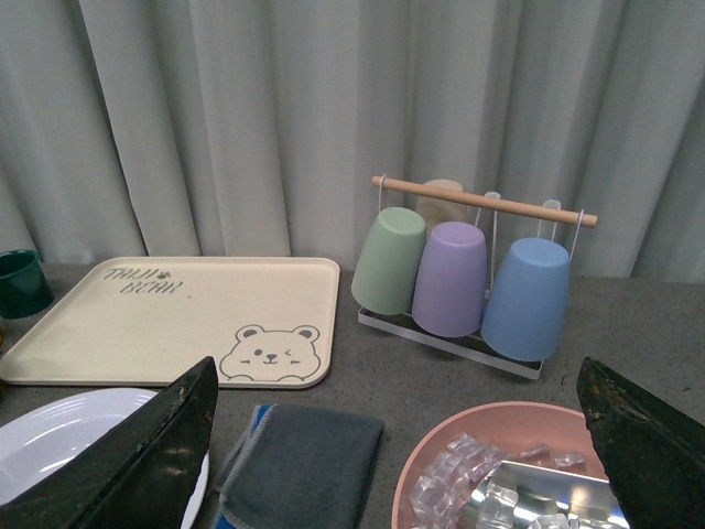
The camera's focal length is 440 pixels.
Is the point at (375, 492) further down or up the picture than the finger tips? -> down
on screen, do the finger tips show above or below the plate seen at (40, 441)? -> above
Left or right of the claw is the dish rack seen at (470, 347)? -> right
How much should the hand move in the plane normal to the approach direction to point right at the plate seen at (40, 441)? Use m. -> 0.294 metres left / 0.264 metres down
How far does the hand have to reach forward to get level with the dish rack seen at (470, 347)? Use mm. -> 313 millimetres
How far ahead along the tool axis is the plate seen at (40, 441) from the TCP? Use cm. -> 18.8 centimetres
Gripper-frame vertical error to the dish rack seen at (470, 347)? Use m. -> 0.257 metres down
